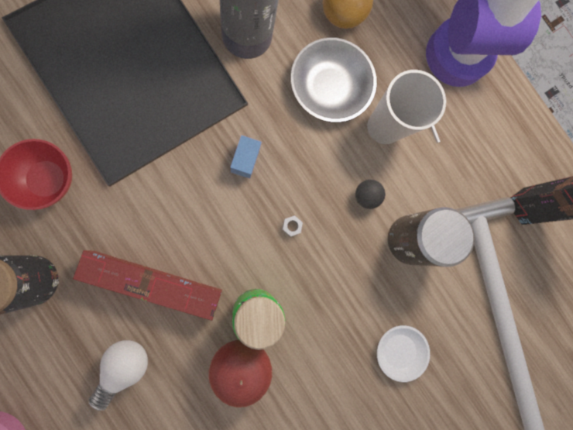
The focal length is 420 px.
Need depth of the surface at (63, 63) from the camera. 586mm
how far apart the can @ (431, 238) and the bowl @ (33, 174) 533mm
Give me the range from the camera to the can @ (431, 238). 515mm
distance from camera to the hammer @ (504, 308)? 607mm
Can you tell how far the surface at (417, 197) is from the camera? 634mm
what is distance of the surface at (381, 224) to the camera 623mm
